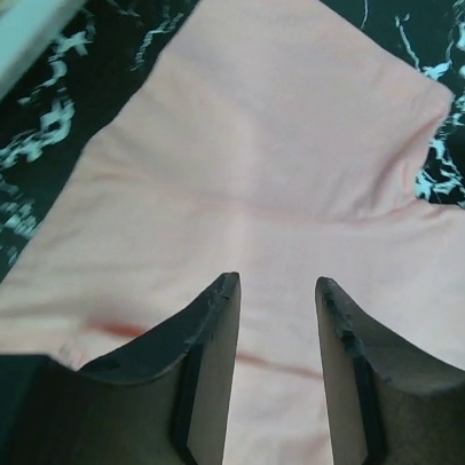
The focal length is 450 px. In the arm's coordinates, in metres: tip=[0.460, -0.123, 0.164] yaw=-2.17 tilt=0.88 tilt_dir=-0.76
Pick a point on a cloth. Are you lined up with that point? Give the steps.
Cloth: pixel (262, 158)
Where the gripper would land if it went straight down: (236, 260)
Error right in the picture: about 0.017 m
Error up in the picture: about 0.067 m
Picture right, in the arm's axes = (cos(yaw), sin(yaw)) = (cos(-2.17), sin(-2.17)) = (-0.564, -0.826)
Picture up, in the arm's axes = (-sin(yaw), cos(yaw)) = (0.826, -0.564)
Move = error right * picture right + error up * picture up = 0.017 * (-0.564, -0.826) + 0.067 * (0.826, -0.564) = (0.046, -0.052) m
Goal = tip + move = (0.460, -0.123) + (0.046, -0.052) = (0.506, -0.175) m
Length of the move = sqrt(0.046^2 + (-0.052)^2) = 0.069 m
Lined up (within 0.02 m)? 0.069 >= 0.02, so no
